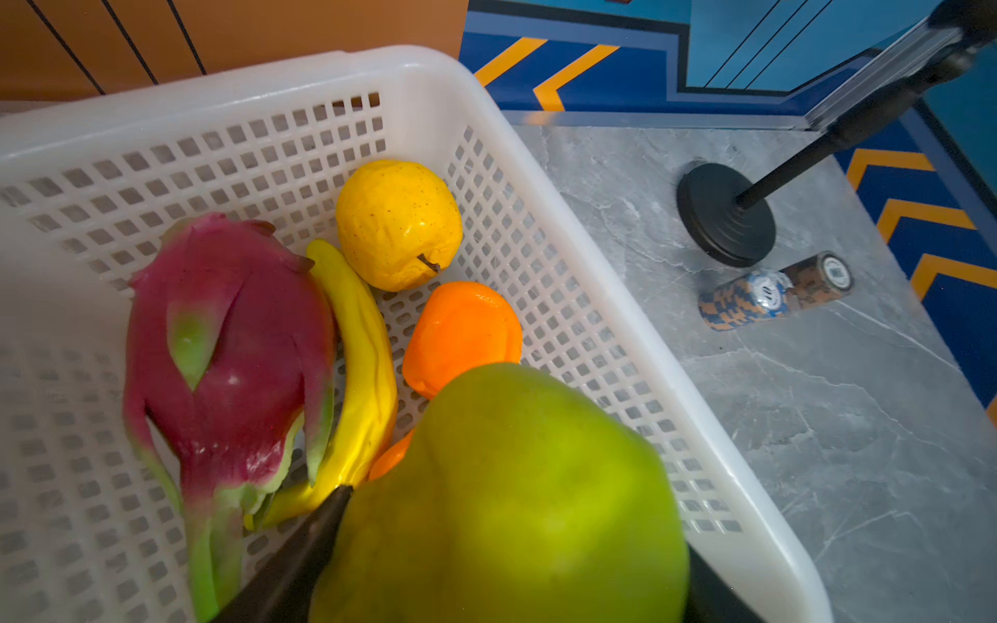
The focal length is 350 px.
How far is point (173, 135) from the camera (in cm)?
15.7
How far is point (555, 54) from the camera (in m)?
0.338
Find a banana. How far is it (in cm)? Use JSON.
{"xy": [361, 433], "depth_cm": 18.7}
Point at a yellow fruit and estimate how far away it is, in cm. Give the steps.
Position in the image: (396, 206)
Edge pixels: (339, 236), (458, 210)
Span in the image = √((458 − 339)² + (236 − 210)²) = 122 px
Physical span ≈ 7.0 cm
Depth = focal length × physical span ÷ span in the image = 350 × 7.0 ÷ 122 = 20.1 cm
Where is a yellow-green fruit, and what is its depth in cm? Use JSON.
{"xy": [517, 522], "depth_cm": 5.5}
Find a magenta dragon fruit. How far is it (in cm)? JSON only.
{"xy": [230, 325], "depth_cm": 15.0}
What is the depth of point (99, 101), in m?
0.144
